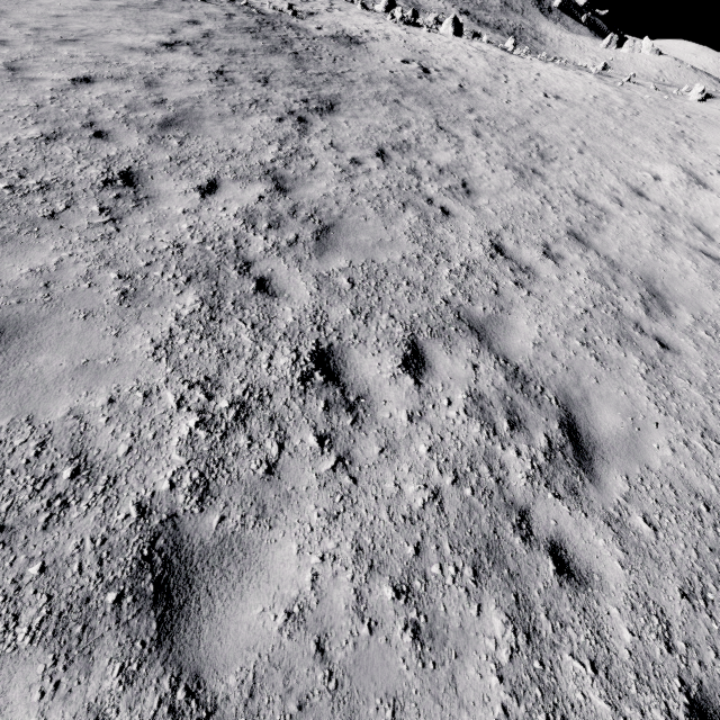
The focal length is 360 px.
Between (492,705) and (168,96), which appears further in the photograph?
(168,96)

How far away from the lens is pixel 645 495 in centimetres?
366

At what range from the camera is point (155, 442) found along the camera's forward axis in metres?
2.95

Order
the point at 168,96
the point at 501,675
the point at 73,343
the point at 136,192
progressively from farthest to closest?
the point at 168,96
the point at 136,192
the point at 73,343
the point at 501,675

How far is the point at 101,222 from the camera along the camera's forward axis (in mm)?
4406

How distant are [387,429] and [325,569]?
4.34ft

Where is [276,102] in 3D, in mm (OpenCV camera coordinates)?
(-1955, -5997, 8398)

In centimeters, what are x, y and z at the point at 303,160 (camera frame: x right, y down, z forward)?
(-107, -375, 676)

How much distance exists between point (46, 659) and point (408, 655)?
2181 millimetres

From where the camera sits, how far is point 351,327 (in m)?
4.25

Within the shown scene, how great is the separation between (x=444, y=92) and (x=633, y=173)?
6.69 meters

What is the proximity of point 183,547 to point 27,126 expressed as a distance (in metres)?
6.61

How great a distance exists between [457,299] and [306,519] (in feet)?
11.7

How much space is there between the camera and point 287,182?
608 centimetres

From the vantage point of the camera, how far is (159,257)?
4281 millimetres

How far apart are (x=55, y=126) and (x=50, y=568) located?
21.1 feet

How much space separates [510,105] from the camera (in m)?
12.9

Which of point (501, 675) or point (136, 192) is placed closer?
point (501, 675)

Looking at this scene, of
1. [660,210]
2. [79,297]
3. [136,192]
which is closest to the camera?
[79,297]

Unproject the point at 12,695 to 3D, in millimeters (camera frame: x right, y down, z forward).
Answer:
(-1875, 1815, 1945)

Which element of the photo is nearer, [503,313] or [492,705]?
[492,705]

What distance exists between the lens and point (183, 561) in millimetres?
2490

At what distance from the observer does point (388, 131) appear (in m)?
8.91
